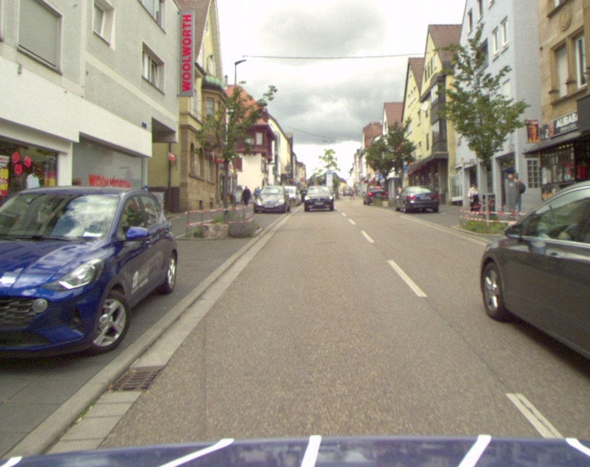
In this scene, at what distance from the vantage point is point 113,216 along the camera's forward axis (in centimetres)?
534

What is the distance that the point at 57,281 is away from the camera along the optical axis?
4296 mm

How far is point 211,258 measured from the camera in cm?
1109

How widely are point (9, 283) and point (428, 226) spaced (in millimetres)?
15890

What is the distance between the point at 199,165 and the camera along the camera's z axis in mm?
29492

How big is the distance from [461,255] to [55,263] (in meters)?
8.60

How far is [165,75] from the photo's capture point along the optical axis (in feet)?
67.9

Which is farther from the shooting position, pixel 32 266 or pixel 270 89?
pixel 270 89

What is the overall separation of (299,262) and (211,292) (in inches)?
113

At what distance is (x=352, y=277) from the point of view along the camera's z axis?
8.47 meters

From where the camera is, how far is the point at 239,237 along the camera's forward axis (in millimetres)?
14075

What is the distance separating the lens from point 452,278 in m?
8.41

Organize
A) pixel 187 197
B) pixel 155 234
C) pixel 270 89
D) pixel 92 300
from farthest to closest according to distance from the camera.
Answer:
pixel 187 197, pixel 270 89, pixel 155 234, pixel 92 300

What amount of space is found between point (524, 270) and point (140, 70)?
16.5 meters

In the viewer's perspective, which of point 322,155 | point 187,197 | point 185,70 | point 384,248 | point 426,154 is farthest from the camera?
point 322,155

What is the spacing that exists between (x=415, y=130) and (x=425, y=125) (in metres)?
4.64

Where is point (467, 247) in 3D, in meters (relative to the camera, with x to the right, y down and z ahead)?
(4.23, 0.32, 12.20)

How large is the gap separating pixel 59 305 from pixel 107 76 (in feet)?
40.8

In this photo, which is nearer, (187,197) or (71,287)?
(71,287)

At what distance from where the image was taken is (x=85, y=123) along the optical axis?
13.7 m

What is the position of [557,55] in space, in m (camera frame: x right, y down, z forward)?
(9.91, -6.68, 17.88)

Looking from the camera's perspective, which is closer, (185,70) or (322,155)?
(185,70)

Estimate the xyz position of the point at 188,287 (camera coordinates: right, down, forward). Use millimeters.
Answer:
(-1706, 836, 8221)
